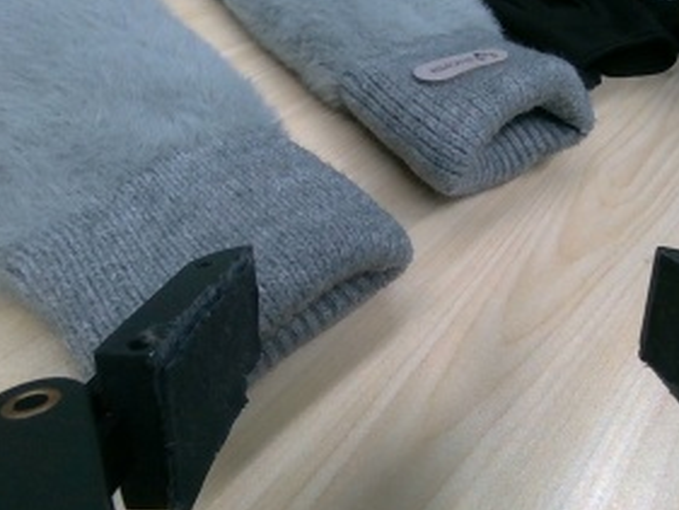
<question>The point at (242, 233) is how far from the camera?</question>
<answer>13.4 centimeters</answer>
<question>From this vantage point, how far off is the point at (426, 18)?</question>
<answer>20.9 centimeters</answer>
<question>What's the camera's distance to the point at (64, 39)?</question>
<answer>17.9 centimeters</answer>
